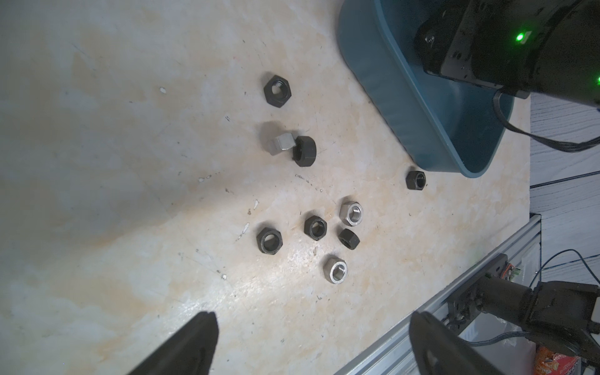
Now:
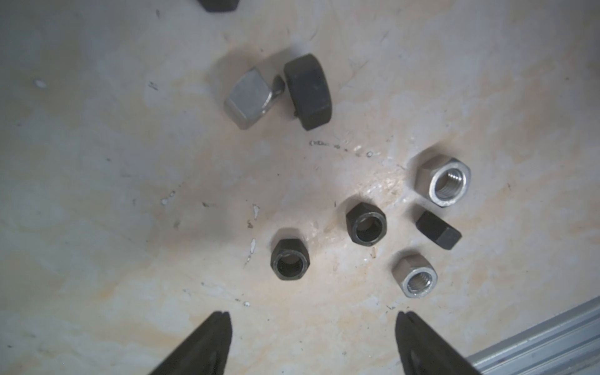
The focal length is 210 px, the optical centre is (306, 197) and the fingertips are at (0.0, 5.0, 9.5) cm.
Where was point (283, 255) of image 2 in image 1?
[268, 233]
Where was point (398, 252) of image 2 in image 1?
[328, 254]
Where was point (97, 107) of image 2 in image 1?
[190, 114]
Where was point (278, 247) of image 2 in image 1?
[263, 231]
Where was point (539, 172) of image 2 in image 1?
[388, 223]
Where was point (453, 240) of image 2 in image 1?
[356, 242]
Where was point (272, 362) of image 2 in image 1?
[223, 346]
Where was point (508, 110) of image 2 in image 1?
[376, 190]
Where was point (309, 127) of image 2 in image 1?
[302, 165]
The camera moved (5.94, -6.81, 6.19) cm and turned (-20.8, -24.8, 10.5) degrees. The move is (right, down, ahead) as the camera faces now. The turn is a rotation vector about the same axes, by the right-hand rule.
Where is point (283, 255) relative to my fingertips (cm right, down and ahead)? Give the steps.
Same point in image 1: (268, 233)
Lens distortion: small
Without the rotation = (268, 233) rotated by (20.8, 24.8, -10.5) degrees = (361, 153)
Shift in y = 153 - 255 = -102 px
Pixels from centre = 153 - 197 = -44 px
Depth = (focal length · move down - pixels from centre · move ahead) / shift = (210 · (-6.81) - (-44) · 6.19) / (-102) = (-1430.1 - (-272.36)) / (-102) = -1157.74 / (-102) = 11.4 cm
Right of the camera ≈ -1.3 cm
Down from the camera ≈ 2.9 cm
From the fingertips = (right, down, depth) - fingertips = (-1.3, 2.9, 11.4) - (0.0, 5.0, 9.5) = (-1.3, -2.1, 1.9) cm
Between the fingers? no
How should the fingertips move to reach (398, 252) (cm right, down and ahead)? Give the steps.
Same point in image 1: (328, 254)
Lens distortion: small
Without the rotation = (328, 254) rotated by (20.8, 24.8, -10.5) degrees = (434, 163)
Shift in y = 163 - 252 = -89 px
Pixels from centre = 163 - 197 = -34 px
Depth = (focal length · move down - pixels from centre · move ahead) / shift = (210 · (-6.81) - (-34) · 6.19) / (-89) = (-1430.1 - (-210.46)) / (-89) = -1219.64 / (-89) = 13.7 cm
Right of the camera ≈ 6.0 cm
Down from the camera ≈ 3.4 cm
From the fingertips = (right, down, depth) - fingertips = (6.0, 3.4, 13.7) - (0.0, 5.0, 9.5) = (6.0, -1.6, 4.2) cm
Between the fingers? no
